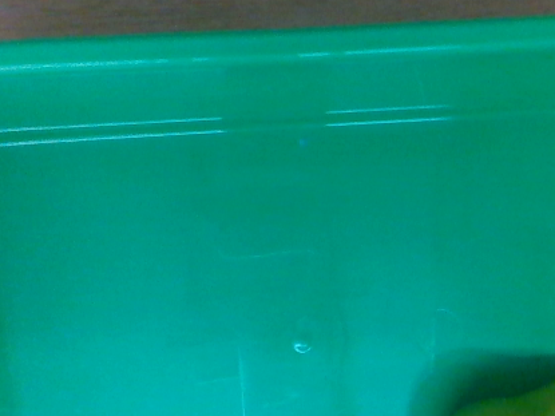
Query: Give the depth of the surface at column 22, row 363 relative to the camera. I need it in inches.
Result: 16.6in
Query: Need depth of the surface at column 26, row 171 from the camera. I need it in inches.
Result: 16.3in
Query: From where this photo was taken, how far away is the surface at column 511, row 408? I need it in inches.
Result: 15.8in
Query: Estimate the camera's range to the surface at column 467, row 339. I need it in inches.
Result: 17.1in
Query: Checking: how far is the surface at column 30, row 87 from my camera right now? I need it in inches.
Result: 12.5in
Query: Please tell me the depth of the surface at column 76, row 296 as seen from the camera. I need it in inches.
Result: 16.6in
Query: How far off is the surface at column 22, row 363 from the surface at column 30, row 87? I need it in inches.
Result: 6.5in
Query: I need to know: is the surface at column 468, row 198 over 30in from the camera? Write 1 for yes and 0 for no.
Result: 0
